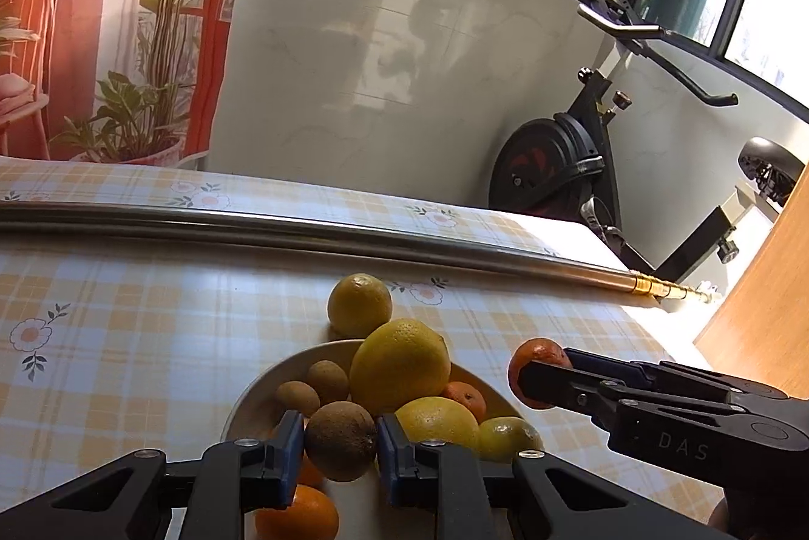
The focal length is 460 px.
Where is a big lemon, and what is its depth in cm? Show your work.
Pixel: (400, 365)
Opposite edges: (349, 381), (446, 346)
Size in the image = √((446 - 349)² + (381 - 346)²) = 103 px
True size ≈ 6.0 cm
Depth = focal length · true size / size in the image = 460 · 6.0 / 103 = 26.8 cm
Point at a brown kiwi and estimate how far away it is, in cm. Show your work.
Pixel: (340, 441)
Opposite edges: (340, 401), (340, 482)
Size in the image = 482 - 401 = 81 px
True size ≈ 2.7 cm
Depth = focal length · true size / size in the image = 460 · 2.7 / 81 = 15.3 cm
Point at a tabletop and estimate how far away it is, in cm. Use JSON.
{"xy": [73, 341], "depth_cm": 26.4}
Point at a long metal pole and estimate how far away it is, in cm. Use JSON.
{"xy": [224, 229], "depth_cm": 36.6}
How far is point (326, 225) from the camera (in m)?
0.390
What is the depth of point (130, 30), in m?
0.748
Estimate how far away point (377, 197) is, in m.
0.537
